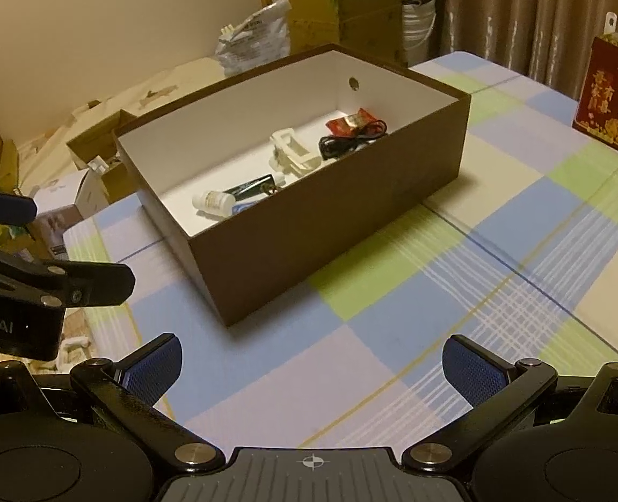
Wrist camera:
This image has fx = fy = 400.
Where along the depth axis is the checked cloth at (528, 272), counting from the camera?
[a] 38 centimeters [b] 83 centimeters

a

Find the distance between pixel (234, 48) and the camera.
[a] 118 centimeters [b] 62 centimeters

a

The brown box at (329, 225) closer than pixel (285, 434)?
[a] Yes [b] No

b

